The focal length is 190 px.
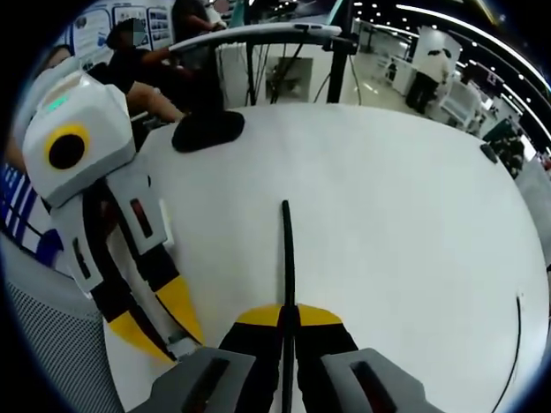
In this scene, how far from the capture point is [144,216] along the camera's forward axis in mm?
92

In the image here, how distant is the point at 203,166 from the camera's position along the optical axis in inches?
7.75

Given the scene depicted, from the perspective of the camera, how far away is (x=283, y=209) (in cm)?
16.0

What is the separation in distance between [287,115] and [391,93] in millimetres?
3628

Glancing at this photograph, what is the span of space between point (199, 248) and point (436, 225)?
0.247 m

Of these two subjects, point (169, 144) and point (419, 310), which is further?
point (169, 144)

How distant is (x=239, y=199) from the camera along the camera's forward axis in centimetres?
17.0

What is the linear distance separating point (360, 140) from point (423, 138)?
6.83 inches

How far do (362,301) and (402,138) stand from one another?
0.273 m

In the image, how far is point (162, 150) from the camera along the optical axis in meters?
0.220

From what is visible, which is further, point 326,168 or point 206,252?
point 326,168

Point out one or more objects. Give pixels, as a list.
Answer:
- black cable [287,251]

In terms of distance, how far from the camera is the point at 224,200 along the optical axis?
0.170 meters

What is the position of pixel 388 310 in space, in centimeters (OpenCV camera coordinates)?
(8.9, 8.1, 11.1)

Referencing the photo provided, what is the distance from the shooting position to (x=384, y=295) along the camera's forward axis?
0.389ft

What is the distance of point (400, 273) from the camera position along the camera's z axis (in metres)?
0.128

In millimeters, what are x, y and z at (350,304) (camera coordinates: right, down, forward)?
(55, 73, 117)

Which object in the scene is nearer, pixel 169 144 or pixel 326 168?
pixel 326 168
